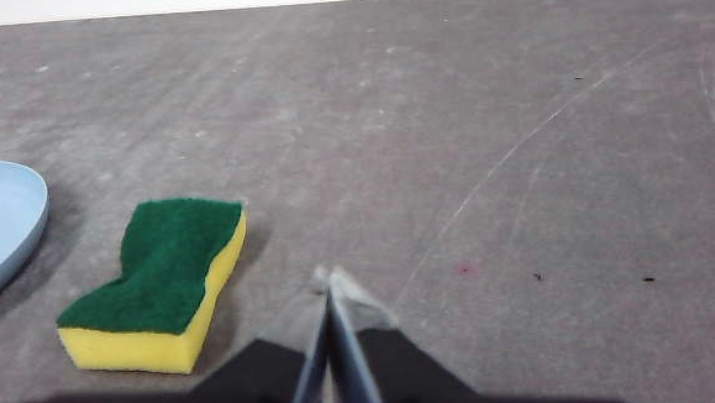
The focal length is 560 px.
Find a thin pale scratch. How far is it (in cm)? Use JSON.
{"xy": [589, 88], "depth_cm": 46.0}
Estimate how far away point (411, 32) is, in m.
0.629
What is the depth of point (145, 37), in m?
0.739
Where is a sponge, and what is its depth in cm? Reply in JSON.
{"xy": [145, 322], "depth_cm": 26.4}
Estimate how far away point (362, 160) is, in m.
0.413
